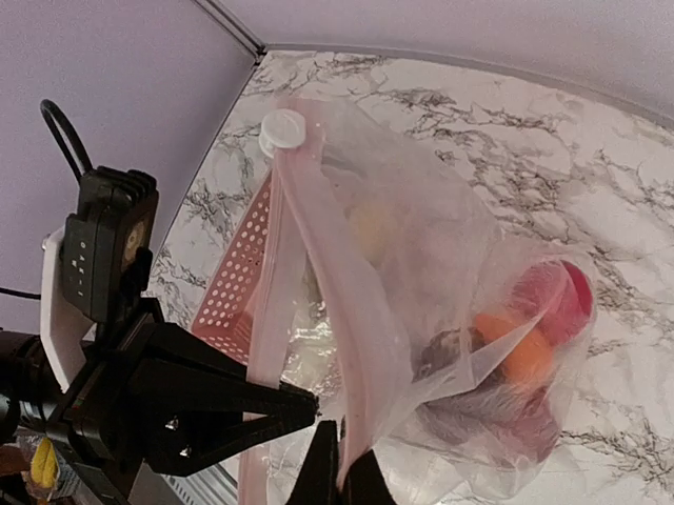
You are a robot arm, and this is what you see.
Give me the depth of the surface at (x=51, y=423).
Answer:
I'd estimate 100 millimeters.
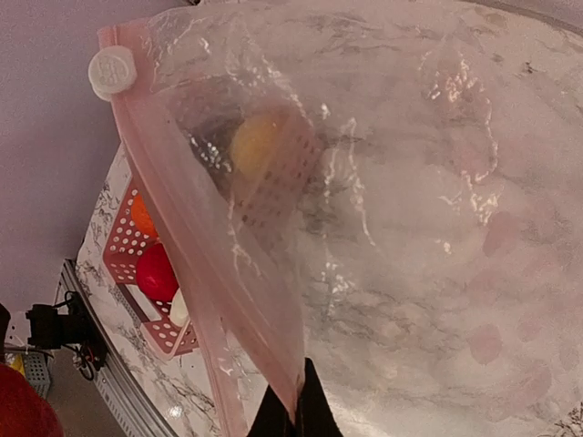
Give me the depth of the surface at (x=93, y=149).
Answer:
I'd estimate 620 millimeters.
